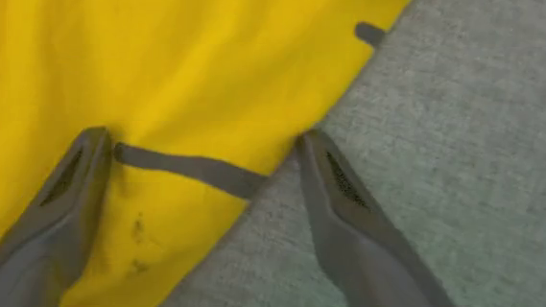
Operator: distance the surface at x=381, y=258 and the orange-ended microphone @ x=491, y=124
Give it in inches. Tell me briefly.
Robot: The camera can't see the orange-ended microphone from here.
Operator: Check: the surface at x=316, y=160 nearer than 6.2 in to camera? Answer yes or no.
Robot: Yes
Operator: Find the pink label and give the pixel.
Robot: The camera can't see the pink label from here.
Operator: From the viewpoint of this shot, is the yellow fabric @ x=25, y=26 under 5.6 in away? Answer yes or no.
Robot: Yes
